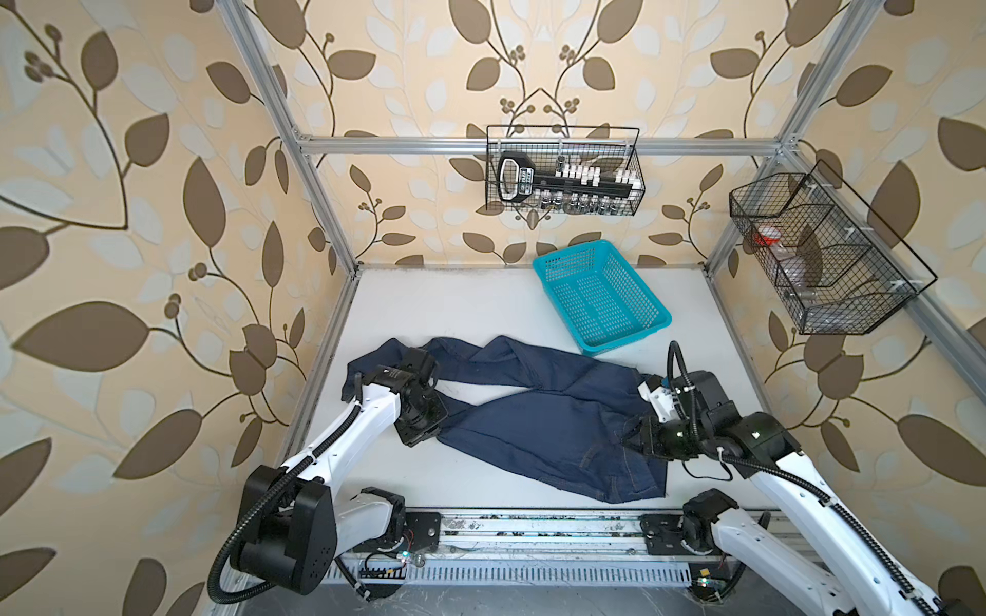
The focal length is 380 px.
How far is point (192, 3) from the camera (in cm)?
65.3
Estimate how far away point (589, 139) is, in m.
0.927
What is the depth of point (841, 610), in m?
0.464
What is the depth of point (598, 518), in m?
0.783
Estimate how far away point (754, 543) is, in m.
0.579
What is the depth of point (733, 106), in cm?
87.8
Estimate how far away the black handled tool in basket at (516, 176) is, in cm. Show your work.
Real size ≈ 11.9 cm
Edge pixels: (516, 150), (516, 202)
Size in pixels = 202 - 150 = 52 px
Depth = focal length × real size / size in pixels = 380 × 11.9 / 52 = 87.0 cm
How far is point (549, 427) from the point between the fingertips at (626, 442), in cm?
18.0
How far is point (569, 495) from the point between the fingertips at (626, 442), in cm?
18.0
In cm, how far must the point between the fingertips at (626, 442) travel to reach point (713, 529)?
18.9
